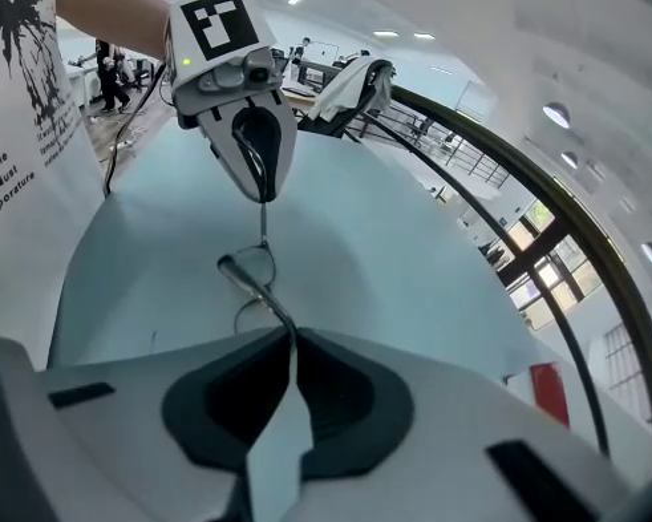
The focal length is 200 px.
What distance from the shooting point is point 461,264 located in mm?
426

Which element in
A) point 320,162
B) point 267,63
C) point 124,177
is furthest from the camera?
point 320,162

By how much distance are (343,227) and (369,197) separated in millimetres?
155

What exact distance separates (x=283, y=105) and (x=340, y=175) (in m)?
0.315

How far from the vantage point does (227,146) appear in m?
0.153

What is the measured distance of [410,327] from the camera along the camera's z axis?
0.900 ft

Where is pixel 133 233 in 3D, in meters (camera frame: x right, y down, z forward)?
(-0.246, -0.028, 0.187)

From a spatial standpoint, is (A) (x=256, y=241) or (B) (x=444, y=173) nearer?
(A) (x=256, y=241)

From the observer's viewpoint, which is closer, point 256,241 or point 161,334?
point 161,334

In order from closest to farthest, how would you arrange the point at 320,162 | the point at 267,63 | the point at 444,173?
the point at 267,63
the point at 320,162
the point at 444,173

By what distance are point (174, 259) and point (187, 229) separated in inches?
1.98

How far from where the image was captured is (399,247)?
37.4 centimetres

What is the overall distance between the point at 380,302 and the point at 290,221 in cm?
18.2

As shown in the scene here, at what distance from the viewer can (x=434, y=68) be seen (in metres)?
3.348

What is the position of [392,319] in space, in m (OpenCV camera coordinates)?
(0.091, 0.081, 0.271)

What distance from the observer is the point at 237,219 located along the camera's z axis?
0.878ft

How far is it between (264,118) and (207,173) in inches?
8.01

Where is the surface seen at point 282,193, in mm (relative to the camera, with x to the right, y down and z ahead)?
(-79, -123, 344)

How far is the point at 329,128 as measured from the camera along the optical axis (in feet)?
2.643

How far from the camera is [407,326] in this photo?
0.897ft

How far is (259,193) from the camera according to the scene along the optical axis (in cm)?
18.3

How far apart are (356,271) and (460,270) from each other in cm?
27.5

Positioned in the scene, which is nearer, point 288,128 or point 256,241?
point 288,128
